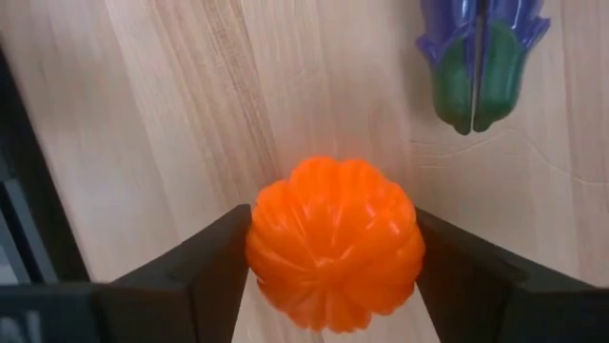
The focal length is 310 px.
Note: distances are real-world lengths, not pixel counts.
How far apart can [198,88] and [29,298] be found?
86mm

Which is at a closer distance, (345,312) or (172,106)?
(345,312)

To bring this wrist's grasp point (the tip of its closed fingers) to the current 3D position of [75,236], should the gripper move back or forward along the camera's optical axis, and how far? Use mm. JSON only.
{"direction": "forward", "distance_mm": 19}

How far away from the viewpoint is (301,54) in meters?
0.102

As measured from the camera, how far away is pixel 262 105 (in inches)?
4.20

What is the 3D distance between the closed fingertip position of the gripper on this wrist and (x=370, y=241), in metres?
0.034

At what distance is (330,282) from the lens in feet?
0.247

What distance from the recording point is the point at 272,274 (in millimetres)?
78

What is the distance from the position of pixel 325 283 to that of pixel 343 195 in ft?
0.073

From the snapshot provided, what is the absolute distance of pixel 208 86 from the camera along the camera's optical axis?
0.353 ft

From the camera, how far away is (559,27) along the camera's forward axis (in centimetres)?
9.1

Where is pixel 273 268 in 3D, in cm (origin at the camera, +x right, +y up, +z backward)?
(-0.7, -2.5, -7.7)

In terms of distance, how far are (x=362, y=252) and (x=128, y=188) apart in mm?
95

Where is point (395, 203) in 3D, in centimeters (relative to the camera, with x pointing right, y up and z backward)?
(2.4, -0.9, -8.1)

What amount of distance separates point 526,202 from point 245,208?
9.3 centimetres

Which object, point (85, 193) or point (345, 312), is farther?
point (85, 193)

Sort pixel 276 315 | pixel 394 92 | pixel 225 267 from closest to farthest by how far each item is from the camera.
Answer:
pixel 225 267, pixel 394 92, pixel 276 315

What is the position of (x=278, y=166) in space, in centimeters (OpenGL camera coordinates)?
(-0.9, 0.1, -11.0)

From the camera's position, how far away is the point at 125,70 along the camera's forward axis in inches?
4.35

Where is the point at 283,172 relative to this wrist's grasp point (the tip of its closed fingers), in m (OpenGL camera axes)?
(-0.018, 0.017, -0.001)

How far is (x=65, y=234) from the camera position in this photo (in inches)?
5.04

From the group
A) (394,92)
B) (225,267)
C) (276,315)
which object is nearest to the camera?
(225,267)

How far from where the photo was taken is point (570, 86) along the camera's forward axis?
0.094 metres

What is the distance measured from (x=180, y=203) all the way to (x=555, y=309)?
11.2 cm

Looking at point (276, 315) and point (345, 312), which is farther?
point (276, 315)

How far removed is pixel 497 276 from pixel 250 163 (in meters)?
0.080

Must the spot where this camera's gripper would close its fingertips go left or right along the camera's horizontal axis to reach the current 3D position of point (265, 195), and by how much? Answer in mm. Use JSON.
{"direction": "left", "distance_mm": 21}
